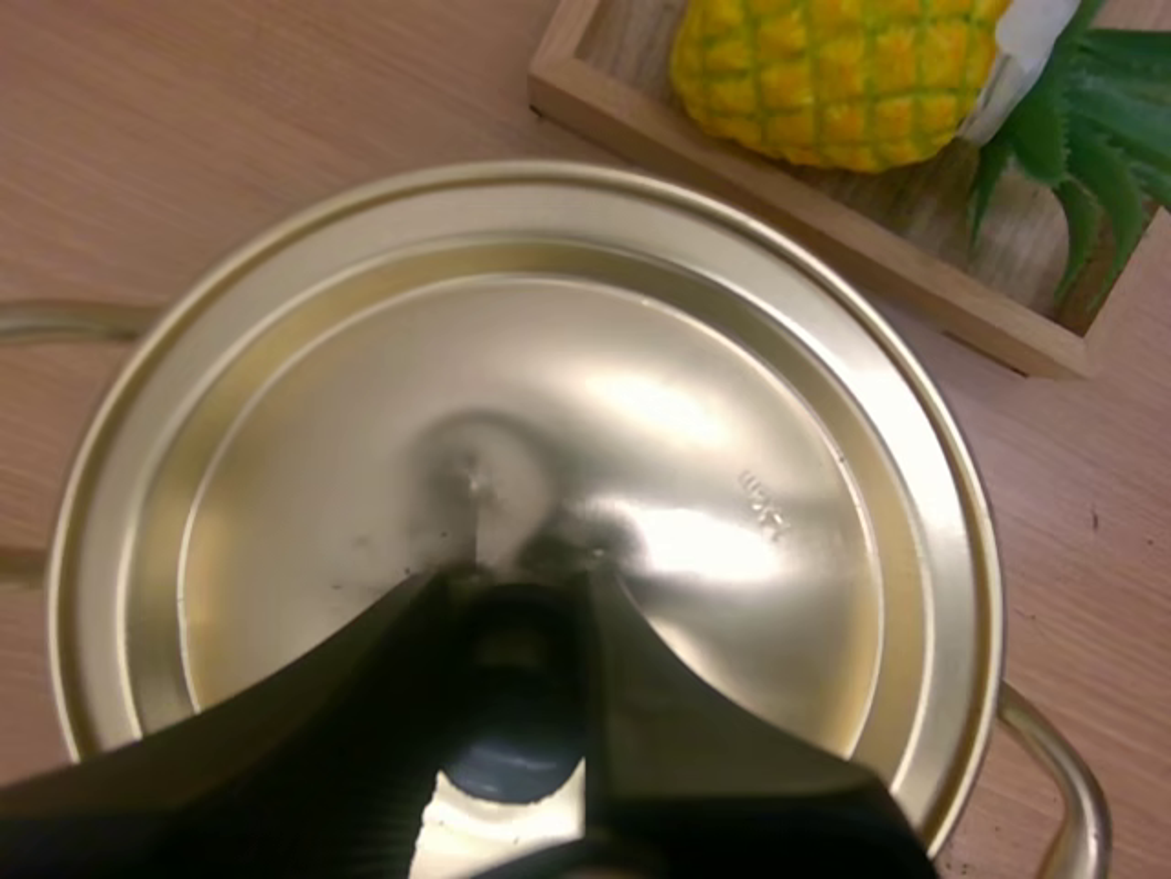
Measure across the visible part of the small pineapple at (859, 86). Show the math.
Real size ≈ 6.2 cm
Edge pixels: (674, 86), (983, 86)
Size in the image = 983 - 674 = 309 px
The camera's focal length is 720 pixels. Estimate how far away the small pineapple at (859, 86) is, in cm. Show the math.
Distance from the camera = focal length · real size / size in the image = 720 · 6.2 / 309 = 14.4 cm
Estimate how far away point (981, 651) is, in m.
0.129
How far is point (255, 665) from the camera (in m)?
0.142
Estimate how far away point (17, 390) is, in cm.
19.0
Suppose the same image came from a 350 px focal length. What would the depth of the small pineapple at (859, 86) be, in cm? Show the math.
Distance from the camera = focal length · real size / size in the image = 350 · 6.2 / 309 = 7.0 cm
